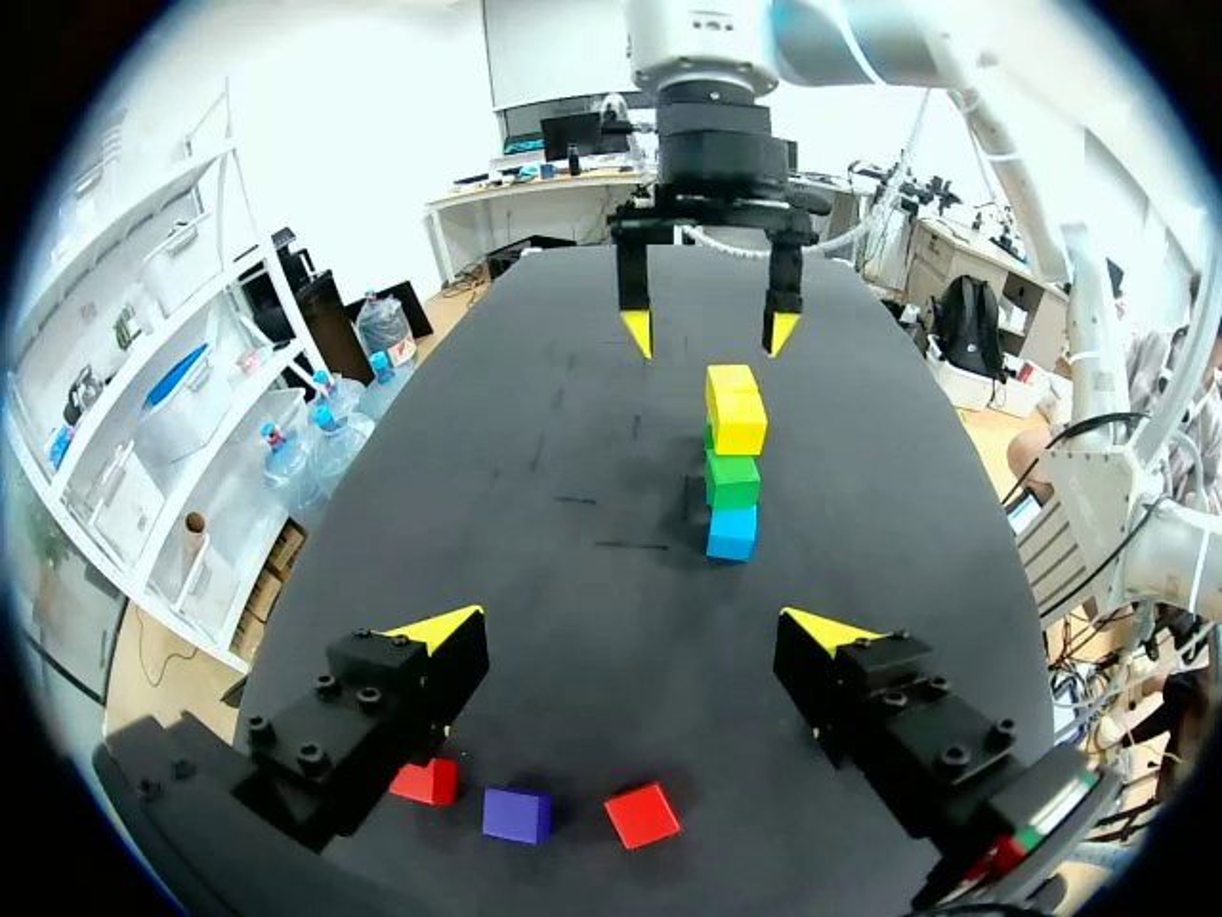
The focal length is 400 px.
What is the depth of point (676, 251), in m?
0.707
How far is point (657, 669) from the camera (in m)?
0.225
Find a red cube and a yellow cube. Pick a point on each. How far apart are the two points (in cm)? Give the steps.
Red cube: pixel (430, 784), depth ≈ 15.0 cm
Yellow cube: pixel (739, 421), depth ≈ 23.7 cm
Difference across the image ≈ 27.1 cm
Depth difference = 23.7 - 15.0 = 8.7 cm
Straight-line distance = √(difference across the image² + depth difference²) = √(27.1² + 8.7²) = 28.5 cm
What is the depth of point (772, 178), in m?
0.147
